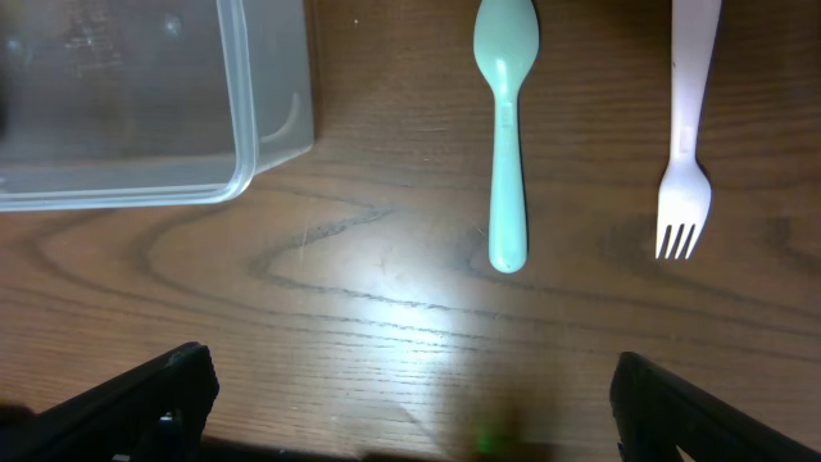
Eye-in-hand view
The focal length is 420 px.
Question: Would pushing the pale fork at (688, 128) away from the teal spoon at (506, 141) send it rightward in this image?
Answer: yes

Question: Counting items across the picture from one side, which side, left or right, should you count from for the teal spoon at (506, 141) to be counted before the pale fork at (688, 128)?
Answer: left

